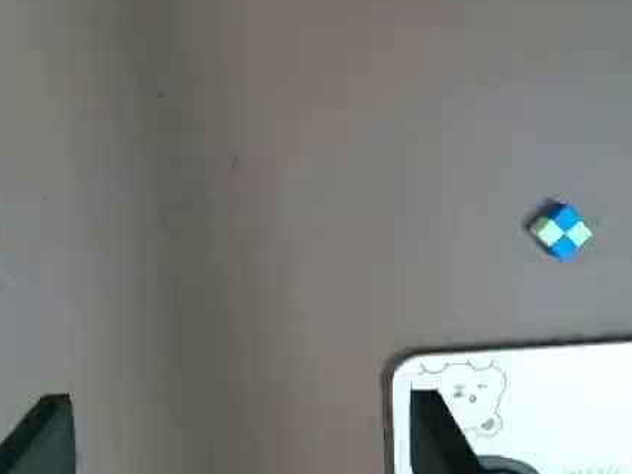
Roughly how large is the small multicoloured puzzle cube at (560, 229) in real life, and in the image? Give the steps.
Actual size ≈ 5.1 cm
Opposite edges: (541, 210), (578, 248)
Size in the image = √((578 − 541)² + (248 − 210)²) = 53 px
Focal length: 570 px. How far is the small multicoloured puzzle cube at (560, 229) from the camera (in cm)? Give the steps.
Distance from the camera = focal length × actual size / size in the image = 570 × 5.1 / 53 = 54.8 cm
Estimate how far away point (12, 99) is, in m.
0.566
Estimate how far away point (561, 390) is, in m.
0.604
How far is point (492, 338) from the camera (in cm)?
59.9
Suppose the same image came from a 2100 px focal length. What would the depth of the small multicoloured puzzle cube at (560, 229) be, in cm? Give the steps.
Distance from the camera = focal length × actual size / size in the image = 2100 × 5.1 / 53 = 202.1 cm
